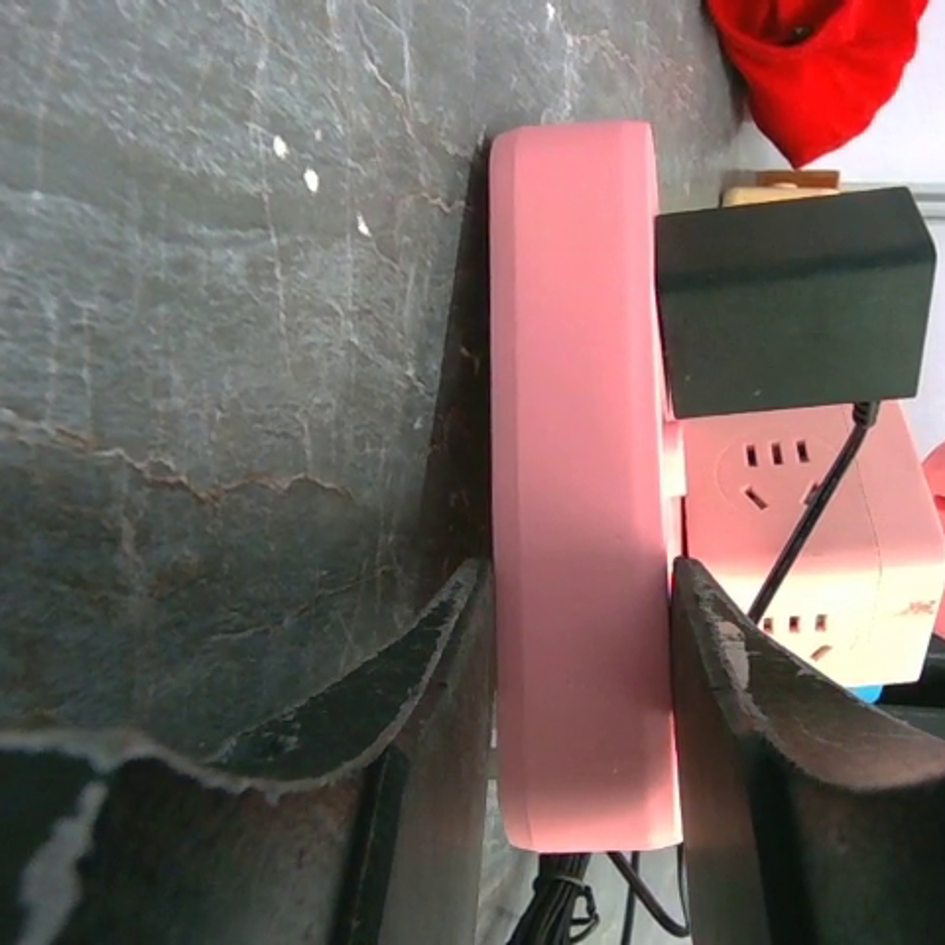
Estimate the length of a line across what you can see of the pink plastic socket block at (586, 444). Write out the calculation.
True span ≈ 12.5 cm
Endpoints: (581, 125), (593, 849)
Span in the image = √((593 - 581)² + (849 - 125)²) = 724 px
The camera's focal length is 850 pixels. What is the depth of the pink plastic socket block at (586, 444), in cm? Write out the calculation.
Distance = focal length · true span / span in the image = 850 · 12.5 / 724 = 14.7 cm
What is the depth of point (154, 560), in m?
0.097
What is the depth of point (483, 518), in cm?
18.4
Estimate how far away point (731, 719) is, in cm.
8.3
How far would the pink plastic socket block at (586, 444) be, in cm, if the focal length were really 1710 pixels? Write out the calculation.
Distance = focal length · true span / span in the image = 1710 · 12.5 / 724 = 29.5 cm
